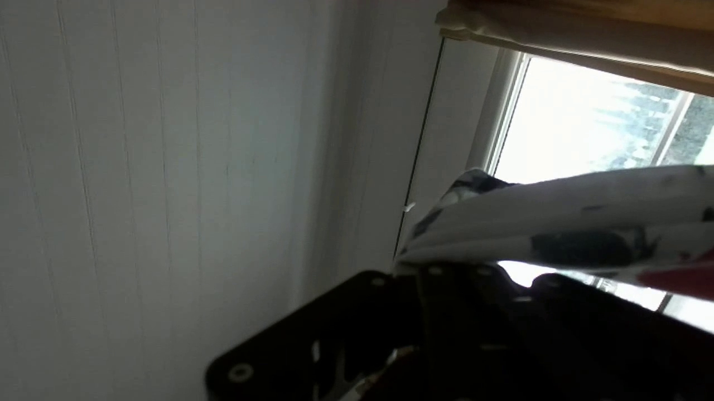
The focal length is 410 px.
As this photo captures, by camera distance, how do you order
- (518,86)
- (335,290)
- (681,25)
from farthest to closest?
1. (518,86)
2. (681,25)
3. (335,290)

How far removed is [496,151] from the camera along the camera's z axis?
106.2cm

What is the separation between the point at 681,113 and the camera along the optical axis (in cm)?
86.8

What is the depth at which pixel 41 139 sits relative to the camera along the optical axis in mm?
763

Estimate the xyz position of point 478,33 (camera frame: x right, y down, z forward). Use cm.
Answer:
(25.7, -36.6, 88.8)

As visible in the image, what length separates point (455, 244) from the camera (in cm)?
13.1

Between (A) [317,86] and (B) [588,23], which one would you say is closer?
(B) [588,23]

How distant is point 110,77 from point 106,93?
33mm

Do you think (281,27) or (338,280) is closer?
(281,27)

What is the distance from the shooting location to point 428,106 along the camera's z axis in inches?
42.78

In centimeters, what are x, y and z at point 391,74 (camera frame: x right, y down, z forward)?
(8.9, -36.0, 115.2)

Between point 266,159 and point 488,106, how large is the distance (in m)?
0.607

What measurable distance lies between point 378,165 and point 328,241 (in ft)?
1.186

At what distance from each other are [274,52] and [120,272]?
655 mm

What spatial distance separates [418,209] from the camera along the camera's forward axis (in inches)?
46.52

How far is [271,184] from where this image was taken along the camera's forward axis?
3.908ft

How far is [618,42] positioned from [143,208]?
41.18 inches

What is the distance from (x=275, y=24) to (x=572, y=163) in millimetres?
816

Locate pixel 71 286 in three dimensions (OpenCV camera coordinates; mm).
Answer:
(-630, 185, 895)

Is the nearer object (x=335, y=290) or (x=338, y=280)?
(x=335, y=290)

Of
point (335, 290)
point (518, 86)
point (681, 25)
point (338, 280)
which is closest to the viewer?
point (335, 290)

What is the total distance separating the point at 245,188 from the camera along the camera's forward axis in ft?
3.716

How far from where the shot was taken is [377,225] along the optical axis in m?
1.290
